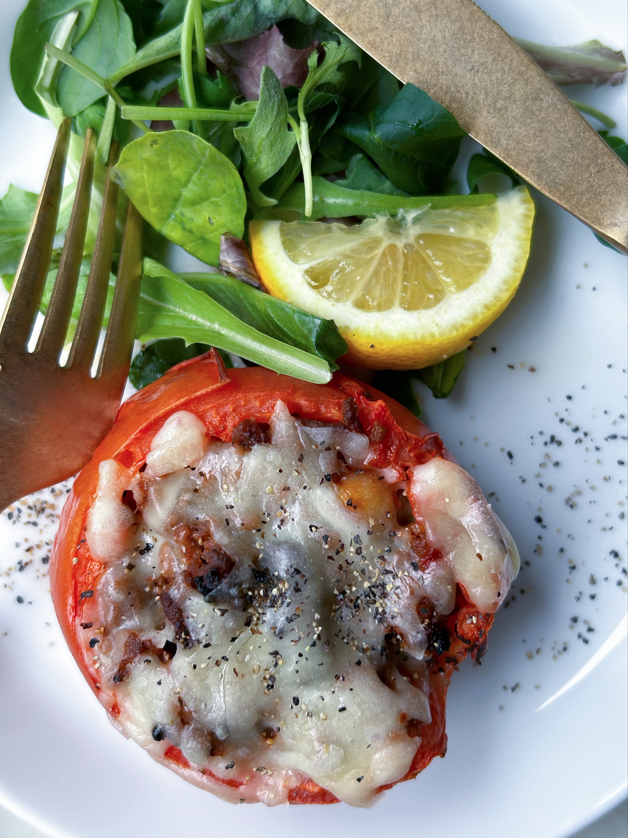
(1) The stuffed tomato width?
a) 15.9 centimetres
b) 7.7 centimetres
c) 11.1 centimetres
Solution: b
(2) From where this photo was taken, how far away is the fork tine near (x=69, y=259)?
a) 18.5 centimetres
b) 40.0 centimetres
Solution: a
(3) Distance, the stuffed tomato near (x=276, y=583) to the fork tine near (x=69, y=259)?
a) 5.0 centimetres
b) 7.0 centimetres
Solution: b
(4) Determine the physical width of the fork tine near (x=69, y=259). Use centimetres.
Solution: 0.3 centimetres
